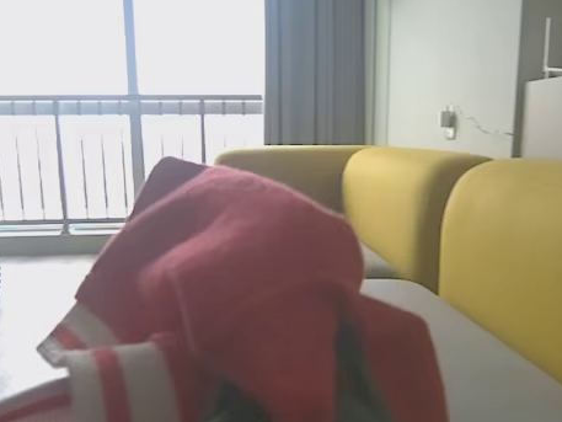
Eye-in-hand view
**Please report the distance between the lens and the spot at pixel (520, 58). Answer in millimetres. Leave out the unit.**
1775

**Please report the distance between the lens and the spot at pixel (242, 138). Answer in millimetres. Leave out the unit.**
3657

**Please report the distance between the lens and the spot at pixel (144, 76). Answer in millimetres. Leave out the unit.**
3539

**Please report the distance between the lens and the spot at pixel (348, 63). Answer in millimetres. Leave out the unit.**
3513

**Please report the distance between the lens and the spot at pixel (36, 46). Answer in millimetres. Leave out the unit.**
3417

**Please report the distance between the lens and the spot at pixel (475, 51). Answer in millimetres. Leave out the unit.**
2070

